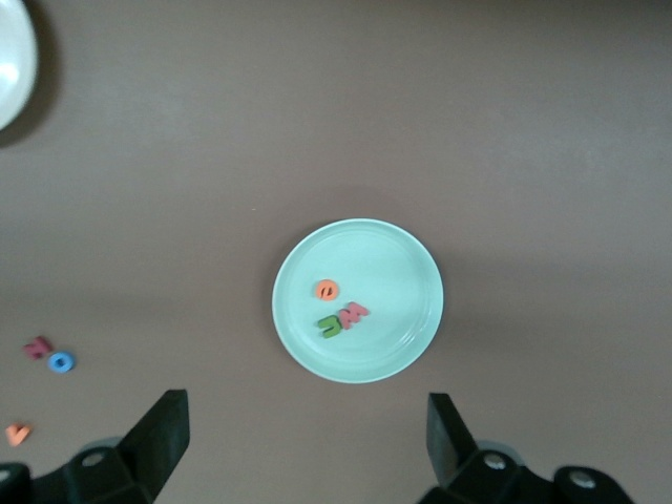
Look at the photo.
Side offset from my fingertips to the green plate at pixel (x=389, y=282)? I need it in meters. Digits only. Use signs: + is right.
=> +0.074
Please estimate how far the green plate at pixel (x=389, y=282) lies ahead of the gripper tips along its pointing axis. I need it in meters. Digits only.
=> 0.323
